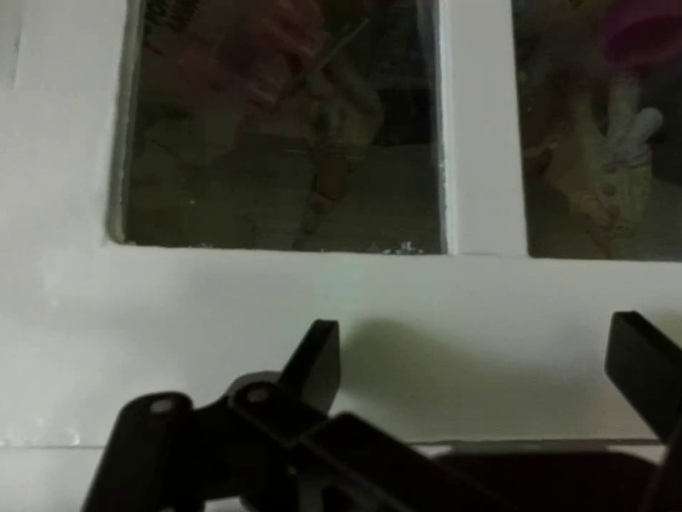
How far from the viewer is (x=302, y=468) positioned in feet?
0.313

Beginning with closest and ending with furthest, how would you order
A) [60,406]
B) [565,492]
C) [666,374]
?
[565,492]
[666,374]
[60,406]

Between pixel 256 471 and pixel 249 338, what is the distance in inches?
2.41

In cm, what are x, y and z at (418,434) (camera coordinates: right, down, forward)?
(2.5, 5.8, 16.6)

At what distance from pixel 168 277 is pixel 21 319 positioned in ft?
0.148

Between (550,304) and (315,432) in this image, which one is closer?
(315,432)

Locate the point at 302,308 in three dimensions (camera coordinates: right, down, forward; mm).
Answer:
(-12, 17, 173)

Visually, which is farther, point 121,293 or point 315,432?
point 121,293

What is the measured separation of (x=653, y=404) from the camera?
0.130 meters

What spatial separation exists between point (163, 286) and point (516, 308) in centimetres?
11.8

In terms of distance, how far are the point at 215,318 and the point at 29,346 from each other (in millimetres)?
56

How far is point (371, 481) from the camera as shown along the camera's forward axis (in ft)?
0.263

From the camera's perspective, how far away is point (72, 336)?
0.551 ft

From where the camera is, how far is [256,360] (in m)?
0.168

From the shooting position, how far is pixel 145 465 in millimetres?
90

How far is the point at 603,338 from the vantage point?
17.6 centimetres

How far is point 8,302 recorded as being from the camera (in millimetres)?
169

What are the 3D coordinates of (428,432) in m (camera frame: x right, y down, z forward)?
(0.028, 0.057, 0.166)

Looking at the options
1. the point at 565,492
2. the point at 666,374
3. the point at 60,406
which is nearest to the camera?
the point at 565,492

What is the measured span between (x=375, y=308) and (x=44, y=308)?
104mm

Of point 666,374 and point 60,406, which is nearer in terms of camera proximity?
point 666,374

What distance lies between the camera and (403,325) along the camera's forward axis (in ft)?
0.570
